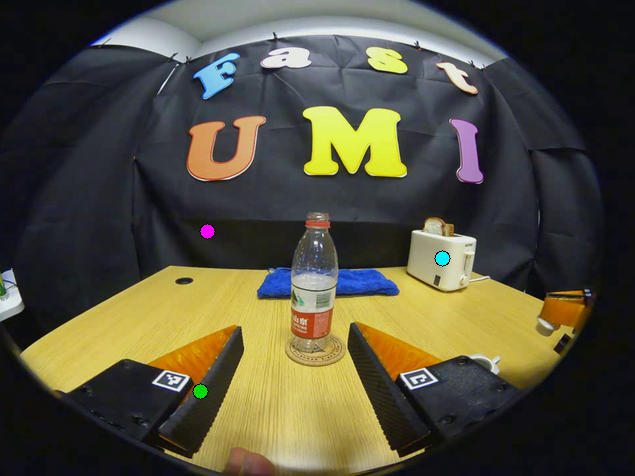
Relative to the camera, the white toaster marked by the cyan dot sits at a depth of 17.9 inches.
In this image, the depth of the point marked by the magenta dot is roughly 24.7 inches.
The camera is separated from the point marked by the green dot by 2.2 inches.
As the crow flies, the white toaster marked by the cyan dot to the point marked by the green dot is 21.0 inches.
